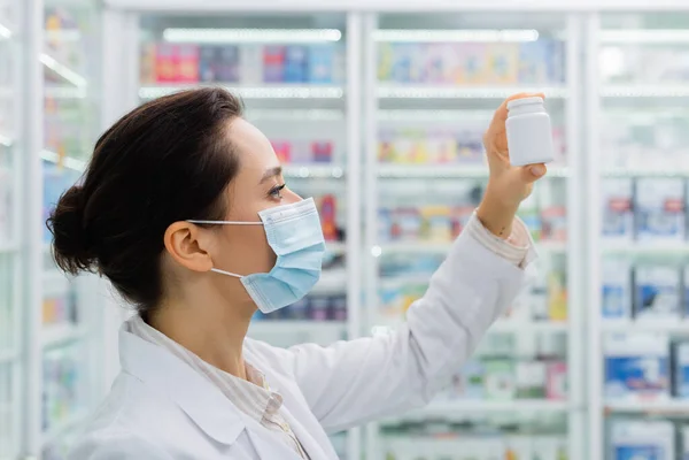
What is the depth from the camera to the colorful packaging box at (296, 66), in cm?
375.0
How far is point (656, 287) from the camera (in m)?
3.68
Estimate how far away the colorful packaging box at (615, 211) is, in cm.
368.2
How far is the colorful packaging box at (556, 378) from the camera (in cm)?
373.0
